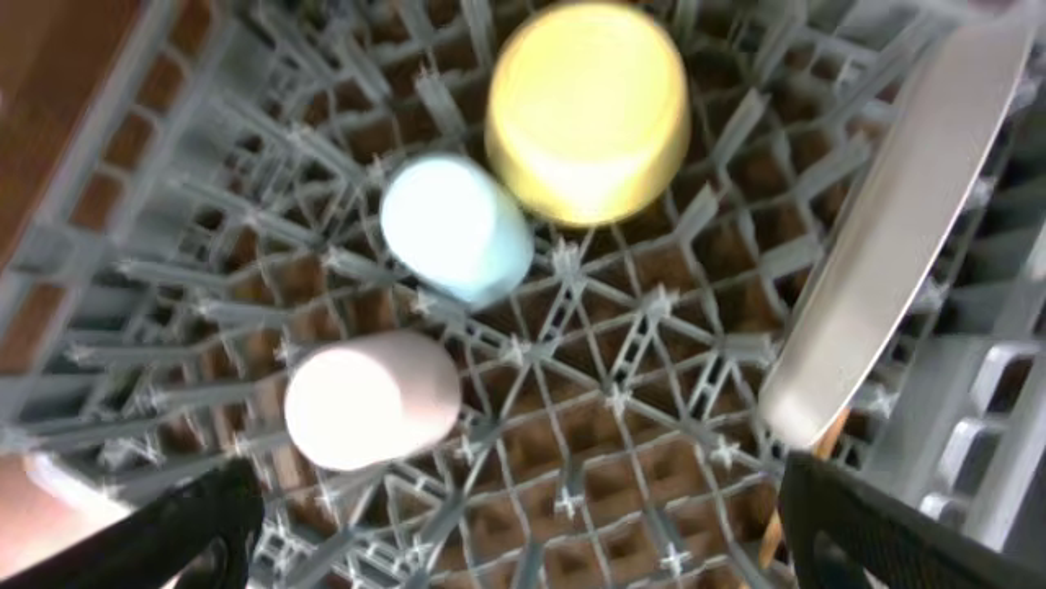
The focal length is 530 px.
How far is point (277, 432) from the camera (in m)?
0.348
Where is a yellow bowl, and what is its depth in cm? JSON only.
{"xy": [590, 107], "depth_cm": 26.4}
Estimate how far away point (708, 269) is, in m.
0.336
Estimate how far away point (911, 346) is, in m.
0.304
